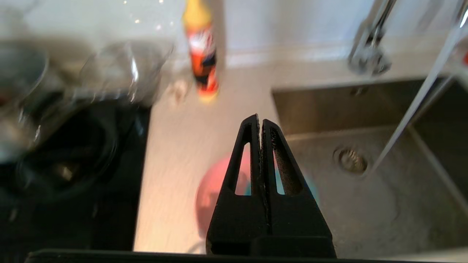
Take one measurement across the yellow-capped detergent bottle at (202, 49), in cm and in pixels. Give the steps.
Actual span ~ 4.9 cm
Edge pixels: (189, 51), (215, 48)
Span in the image = sqrt((215 - 189)**2 + (51 - 48)**2) = 26 px
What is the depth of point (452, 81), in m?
0.635
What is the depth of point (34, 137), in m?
0.419
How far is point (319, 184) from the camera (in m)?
0.665
